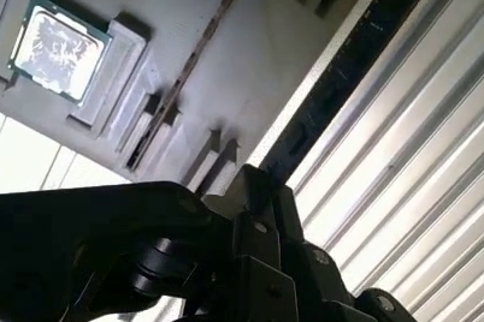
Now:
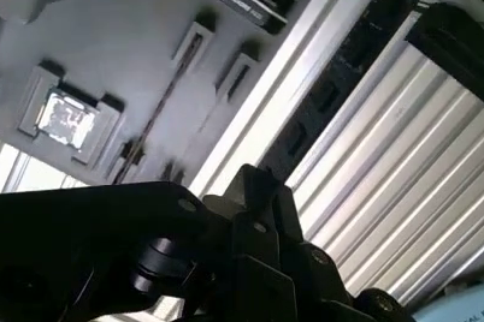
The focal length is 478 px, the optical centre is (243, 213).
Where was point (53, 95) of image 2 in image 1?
[38, 9]
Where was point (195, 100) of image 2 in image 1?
[262, 25]
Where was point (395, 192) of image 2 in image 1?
out of view
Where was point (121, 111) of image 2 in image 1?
[146, 38]
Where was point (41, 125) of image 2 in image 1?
[19, 61]
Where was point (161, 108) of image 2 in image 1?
[212, 33]
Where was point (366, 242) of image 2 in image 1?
out of view
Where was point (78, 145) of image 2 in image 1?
[78, 96]
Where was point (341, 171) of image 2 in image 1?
[469, 141]
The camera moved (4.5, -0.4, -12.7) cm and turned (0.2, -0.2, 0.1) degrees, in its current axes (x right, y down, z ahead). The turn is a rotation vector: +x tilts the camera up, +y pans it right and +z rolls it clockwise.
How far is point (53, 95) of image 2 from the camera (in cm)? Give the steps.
Match in image 1: (38, 9)
Lens distortion: small
With the camera's turn undone = (38, 9) rotated by (-0.2, 0.2, -0.1) degrees = (40, 12)
Parallax in y = 12 - 95 = -83 px
Pixels from centre = 12 - 213 = -201 px
Depth = (focal length * move down - pixels from centre * move ahead) / parallax = (478 * (-0.4) - (-201) * (-12.7)) / (-83) = (-191.2 - 2552.7) / (-83) = -2743.9 / (-83) = 33.1 cm
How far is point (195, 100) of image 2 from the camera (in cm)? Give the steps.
Match in image 1: (262, 25)
Lens distortion: small
With the camera's turn undone = (262, 25) rotated by (-0.2, 0.2, -0.1) degrees = (263, 27)
Parallax in y = 27 - 100 = -73 px
Pixels from centre = 27 - 213 = -186 px
Depth = (focal length * move down - pixels from centre * move ahead) / parallax = (478 * (-0.4) - (-186) * (-12.7)) / (-73) = (-191.2 - 2362.2) / (-73) = -2553.4 / (-73) = 35.0 cm
